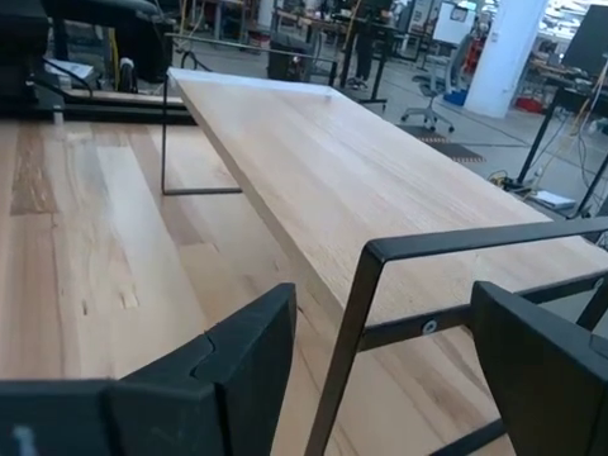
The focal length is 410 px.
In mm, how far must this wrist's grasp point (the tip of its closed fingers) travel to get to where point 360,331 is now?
37

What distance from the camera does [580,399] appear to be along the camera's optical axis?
0.190 ft

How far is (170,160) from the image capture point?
0.604 metres

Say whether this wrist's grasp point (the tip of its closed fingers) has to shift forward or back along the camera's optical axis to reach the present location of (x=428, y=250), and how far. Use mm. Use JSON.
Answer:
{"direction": "forward", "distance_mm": 24}

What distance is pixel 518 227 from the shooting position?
0.520 ft

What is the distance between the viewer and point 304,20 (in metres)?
4.711

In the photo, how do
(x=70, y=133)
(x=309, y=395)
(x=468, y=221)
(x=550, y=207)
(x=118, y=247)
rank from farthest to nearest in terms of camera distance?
(x=550, y=207) > (x=70, y=133) > (x=118, y=247) > (x=309, y=395) > (x=468, y=221)

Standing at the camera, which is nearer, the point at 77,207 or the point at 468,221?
the point at 468,221

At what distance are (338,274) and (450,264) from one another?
0.193 feet

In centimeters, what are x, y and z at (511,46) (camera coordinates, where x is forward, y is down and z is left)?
(466.6, -221.0, -251.1)

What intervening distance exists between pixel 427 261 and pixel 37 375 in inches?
10.06

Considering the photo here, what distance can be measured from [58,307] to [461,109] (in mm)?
5841

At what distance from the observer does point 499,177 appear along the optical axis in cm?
337.9

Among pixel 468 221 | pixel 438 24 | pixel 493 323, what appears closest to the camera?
pixel 493 323

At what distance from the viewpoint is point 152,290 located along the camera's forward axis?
1.185 feet

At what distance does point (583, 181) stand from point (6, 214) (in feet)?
12.823

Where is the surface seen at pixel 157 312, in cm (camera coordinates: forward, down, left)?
(34.0, 6.8, 11.7)

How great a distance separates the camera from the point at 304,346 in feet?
1.084

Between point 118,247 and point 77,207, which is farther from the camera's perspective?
point 77,207

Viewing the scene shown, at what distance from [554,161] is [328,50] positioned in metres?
2.830

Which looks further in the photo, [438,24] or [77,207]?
[438,24]

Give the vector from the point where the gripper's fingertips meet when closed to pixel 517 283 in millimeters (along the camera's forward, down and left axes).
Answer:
(78, 8, -81)

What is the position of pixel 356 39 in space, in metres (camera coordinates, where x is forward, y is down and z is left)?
(4.610, -2.158, -0.609)

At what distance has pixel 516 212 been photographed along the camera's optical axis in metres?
0.262

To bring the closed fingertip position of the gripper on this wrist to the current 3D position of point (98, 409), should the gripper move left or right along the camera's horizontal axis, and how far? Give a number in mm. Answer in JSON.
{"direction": "left", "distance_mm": 40}

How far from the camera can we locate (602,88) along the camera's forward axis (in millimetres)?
2550

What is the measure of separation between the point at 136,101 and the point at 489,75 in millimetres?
5237
